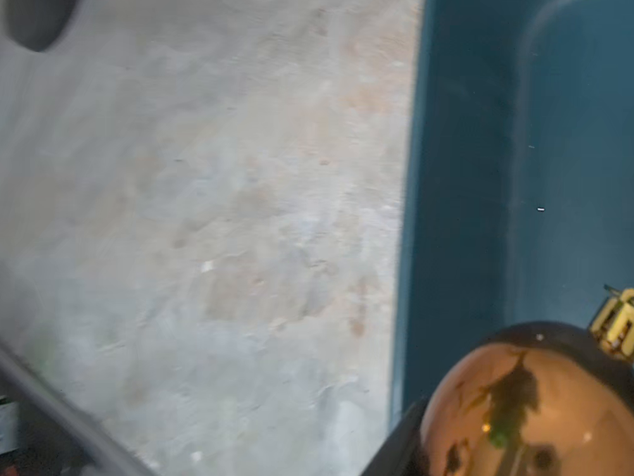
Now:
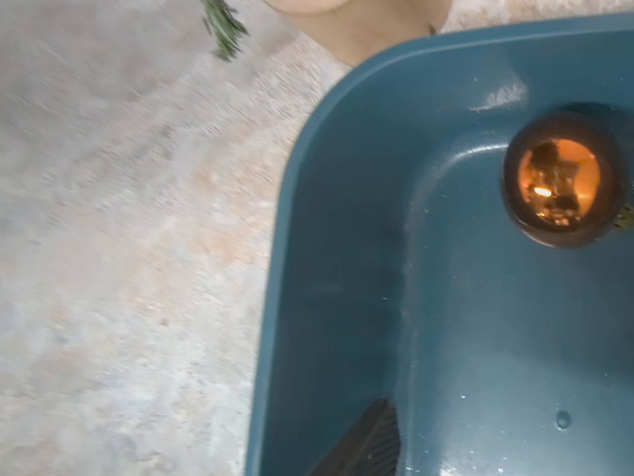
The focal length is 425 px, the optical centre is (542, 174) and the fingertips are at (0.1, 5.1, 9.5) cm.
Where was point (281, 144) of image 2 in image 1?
[410, 12]
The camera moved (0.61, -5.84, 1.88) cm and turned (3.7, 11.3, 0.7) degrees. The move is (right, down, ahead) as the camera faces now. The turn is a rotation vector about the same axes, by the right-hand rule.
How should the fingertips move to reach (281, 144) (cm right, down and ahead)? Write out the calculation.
Same point in image 1: (410, 12)
Lens distortion: small, but non-square pixels can throw off triangulation
Depth by eye ≈ 22.3 cm
Right of the camera = (x − centre x) × depth / focal length = (281 − 542) × 22.3 / 425 = -13.7 cm
Down from the camera = (y − centre y) × depth / focal length = (144 − 174) × 22.3 / 425 = -1.6 cm
From the fingertips = (right, down, depth) − fingertips = (-13.7, -1.6, 22.3) − (0.1, 5.1, 9.5) = (-13.8, -6.7, 12.8) cm
Is that point where the fingertips would close? no
